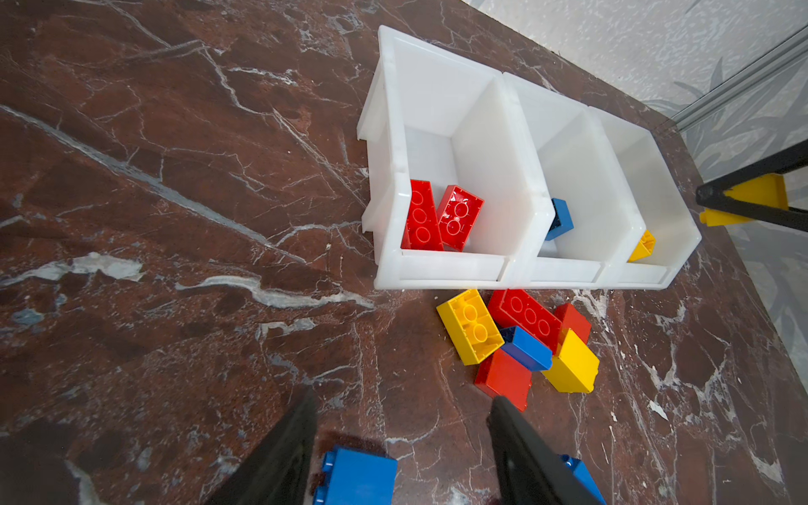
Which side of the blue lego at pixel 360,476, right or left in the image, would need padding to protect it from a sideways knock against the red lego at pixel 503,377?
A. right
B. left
A
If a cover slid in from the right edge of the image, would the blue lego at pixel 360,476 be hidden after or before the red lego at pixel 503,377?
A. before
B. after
B
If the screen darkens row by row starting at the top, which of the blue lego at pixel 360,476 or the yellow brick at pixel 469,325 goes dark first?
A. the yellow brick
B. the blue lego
A
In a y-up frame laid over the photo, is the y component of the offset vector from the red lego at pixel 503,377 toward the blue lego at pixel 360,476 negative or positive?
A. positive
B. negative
B
